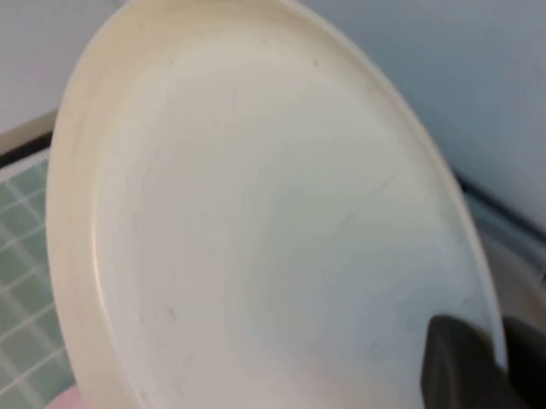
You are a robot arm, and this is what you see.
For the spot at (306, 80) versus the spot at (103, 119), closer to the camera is the spot at (306, 80).
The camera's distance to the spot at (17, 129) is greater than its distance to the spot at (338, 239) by 461mm.
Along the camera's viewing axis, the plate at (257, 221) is 160mm out.
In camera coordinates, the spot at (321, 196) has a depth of 140mm.
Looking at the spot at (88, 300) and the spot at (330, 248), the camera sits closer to the spot at (330, 248).
